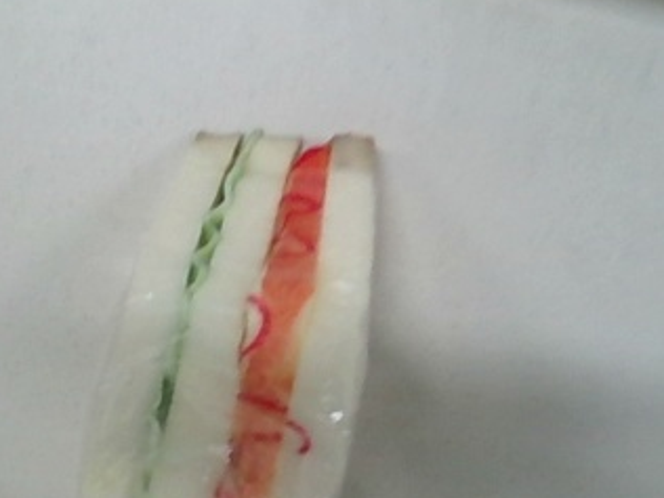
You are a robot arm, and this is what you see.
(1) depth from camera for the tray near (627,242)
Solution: approximately 21.6 cm
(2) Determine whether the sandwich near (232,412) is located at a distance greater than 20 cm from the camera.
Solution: no
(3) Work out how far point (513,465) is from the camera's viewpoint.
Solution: approximately 21.9 cm
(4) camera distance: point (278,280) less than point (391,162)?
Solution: yes
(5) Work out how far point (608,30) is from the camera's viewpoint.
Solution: approximately 21.3 cm
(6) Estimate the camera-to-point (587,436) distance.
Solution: approximately 21.9 cm
